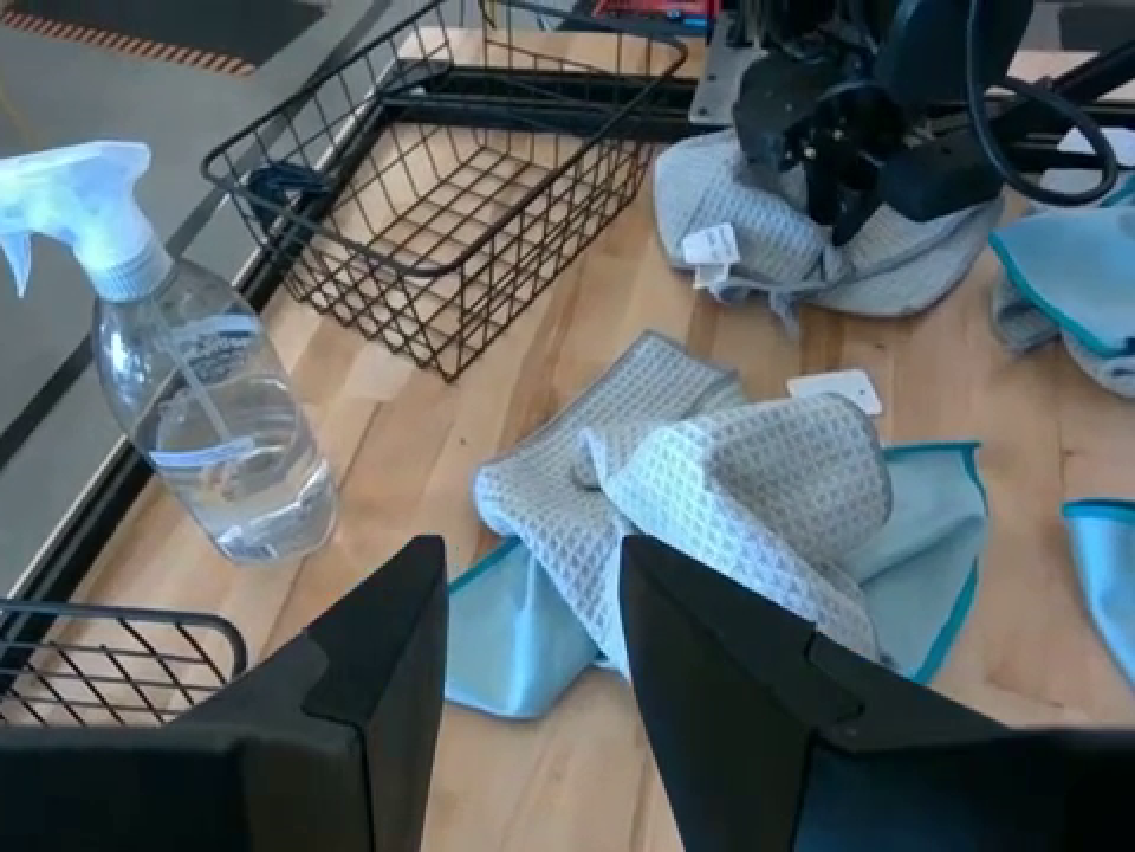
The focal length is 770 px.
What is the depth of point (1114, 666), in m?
0.365
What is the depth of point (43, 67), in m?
2.759
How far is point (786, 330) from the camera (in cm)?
51.7
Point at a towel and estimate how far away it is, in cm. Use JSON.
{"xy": [880, 275], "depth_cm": 52.7}
